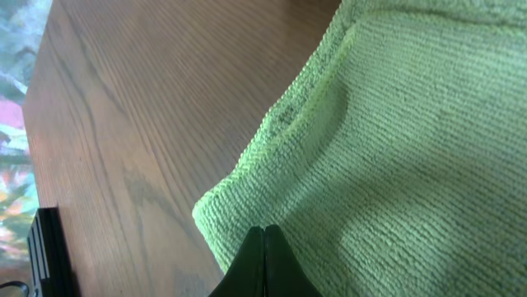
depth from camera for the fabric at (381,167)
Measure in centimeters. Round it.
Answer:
10
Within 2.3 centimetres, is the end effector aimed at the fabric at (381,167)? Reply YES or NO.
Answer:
NO.
